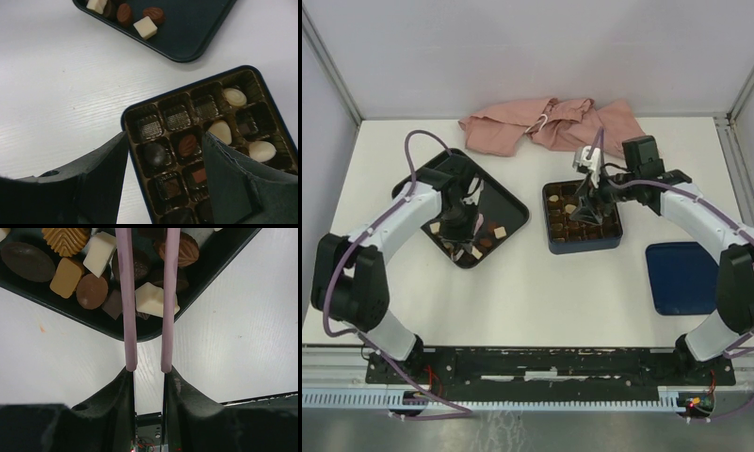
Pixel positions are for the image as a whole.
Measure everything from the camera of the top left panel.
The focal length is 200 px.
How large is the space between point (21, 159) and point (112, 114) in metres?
0.150

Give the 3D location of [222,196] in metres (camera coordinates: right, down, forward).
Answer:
(0.034, 0.039, 0.090)

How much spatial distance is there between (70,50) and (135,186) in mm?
237

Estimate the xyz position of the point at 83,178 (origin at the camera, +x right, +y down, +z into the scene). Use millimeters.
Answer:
(-22, 23, 72)

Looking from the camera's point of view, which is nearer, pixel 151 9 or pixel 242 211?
pixel 242 211

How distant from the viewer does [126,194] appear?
0.931ft

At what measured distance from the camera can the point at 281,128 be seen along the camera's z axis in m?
0.222

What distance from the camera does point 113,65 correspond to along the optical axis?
1.058 feet

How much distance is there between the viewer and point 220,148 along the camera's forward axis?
4.02 inches

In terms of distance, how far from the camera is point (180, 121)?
0.281 metres

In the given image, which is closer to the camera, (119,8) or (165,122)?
(165,122)

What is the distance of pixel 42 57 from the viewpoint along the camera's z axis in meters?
0.341

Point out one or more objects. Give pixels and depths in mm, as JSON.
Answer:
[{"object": "dark blue box", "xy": [185, 89], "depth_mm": 244}]

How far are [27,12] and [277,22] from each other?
1.363 ft

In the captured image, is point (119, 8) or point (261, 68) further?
point (119, 8)

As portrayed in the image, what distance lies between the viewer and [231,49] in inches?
11.93

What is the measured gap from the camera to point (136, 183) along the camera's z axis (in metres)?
0.285

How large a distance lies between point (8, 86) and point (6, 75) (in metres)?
0.019
